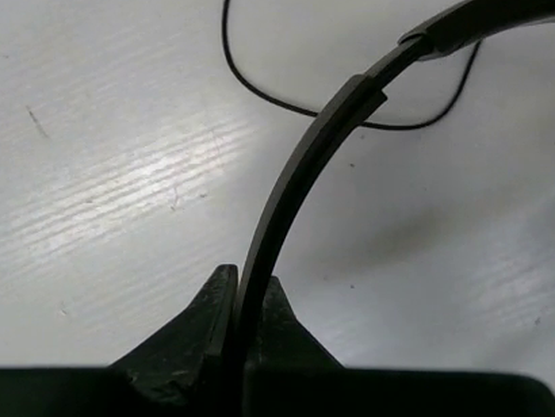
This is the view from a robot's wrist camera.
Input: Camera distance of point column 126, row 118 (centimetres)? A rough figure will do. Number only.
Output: 25
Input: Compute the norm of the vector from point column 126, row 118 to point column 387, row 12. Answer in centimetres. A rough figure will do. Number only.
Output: 13
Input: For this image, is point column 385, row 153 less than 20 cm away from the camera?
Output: No.
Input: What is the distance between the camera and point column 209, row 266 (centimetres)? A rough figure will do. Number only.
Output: 26
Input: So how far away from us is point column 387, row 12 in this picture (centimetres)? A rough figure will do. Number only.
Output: 24
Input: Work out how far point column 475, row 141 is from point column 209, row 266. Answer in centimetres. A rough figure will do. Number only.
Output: 14
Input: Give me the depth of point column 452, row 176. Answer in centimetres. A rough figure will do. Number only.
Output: 25
